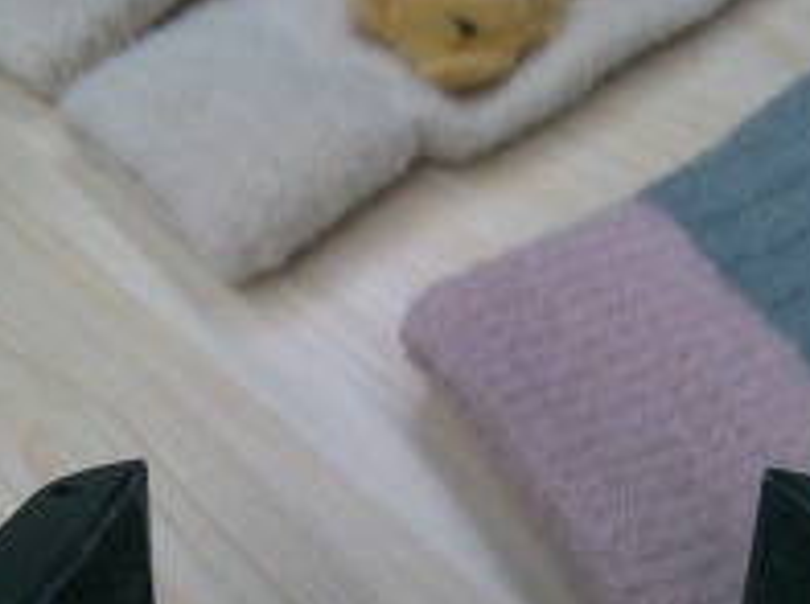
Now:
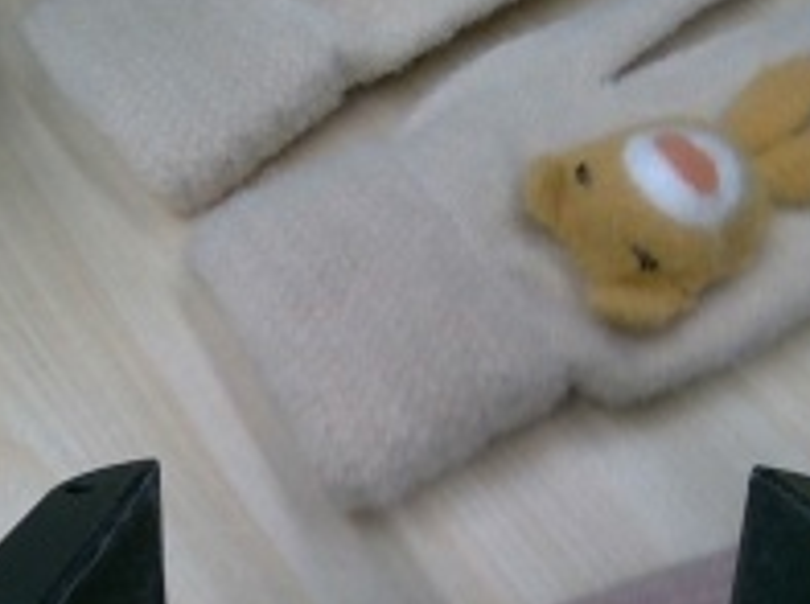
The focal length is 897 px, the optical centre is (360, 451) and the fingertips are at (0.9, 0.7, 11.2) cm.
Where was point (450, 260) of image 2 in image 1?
[298, 66]
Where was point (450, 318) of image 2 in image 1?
[304, 101]
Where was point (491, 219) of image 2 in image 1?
[329, 34]
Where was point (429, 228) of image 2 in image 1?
[276, 49]
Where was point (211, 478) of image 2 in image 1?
[111, 293]
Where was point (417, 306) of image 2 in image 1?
[273, 99]
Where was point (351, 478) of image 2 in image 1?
[235, 239]
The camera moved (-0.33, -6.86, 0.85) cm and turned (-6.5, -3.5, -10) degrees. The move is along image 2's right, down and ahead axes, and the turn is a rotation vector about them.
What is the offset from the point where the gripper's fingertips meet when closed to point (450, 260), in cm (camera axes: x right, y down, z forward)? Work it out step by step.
Same point in image 1: (298, 66)
Lens distortion: small
Without the rotation = (298, 66) rotated by (6.5, 3.5, 10) degrees = (432, -61)
Shift in y = -61 - 260 = -321 px
Pixels from centre = -61 - 451 = -512 px
Depth = (focal length × move down - pixels from centre × move ahead) / shift = (897 × (-6.86) - (-512) × 0.85) / (-321) = (-6153.42 - (-435.2)) / (-321) = -5718.22 / (-321) = 17.8 cm
Right of the camera = (x - centre x) × depth / focal length = (450 - 360) × 17.8 / 897 = 1.8 cm
Down from the camera = (y - centre y) × depth / focal length = (260 - 451) × 17.8 / 897 = -3.8 cm
From the fingertips = (right, down, depth) - fingertips = (1.8, -3.8, 17.8) - (0.9, 0.7, 11.2) = (0.9, -4.5, 6.6) cm
Between the fingers? no
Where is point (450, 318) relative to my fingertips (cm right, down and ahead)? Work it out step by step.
Same point in image 1: (304, 101)
Lens distortion: small
Without the rotation = (304, 101) rotated by (6.5, 3.5, 10) degrees = (431, -22)
Shift in y = -22 - 318 = -340 px
Pixels from centre = -22 - 451 = -473 px
Depth = (focal length × move down - pixels from centre × move ahead) / shift = (897 × (-6.86) - (-473) × 0.85) / (-340) = (-6153.42 - (-402.05)) / (-340) = -5751.37 / (-340) = 16.9 cm
Right of the camera = (x - centre x) × depth / focal length = (450 - 360) × 16.9 / 897 = 1.7 cm
Down from the camera = (y - centre y) × depth / focal length = (318 - 451) × 16.9 / 897 = -2.5 cm
From the fingertips = (right, down, depth) - fingertips = (1.7, -2.5, 16.9) - (0.9, 0.7, 11.2) = (0.8, -3.2, 5.7) cm
Between the fingers? no
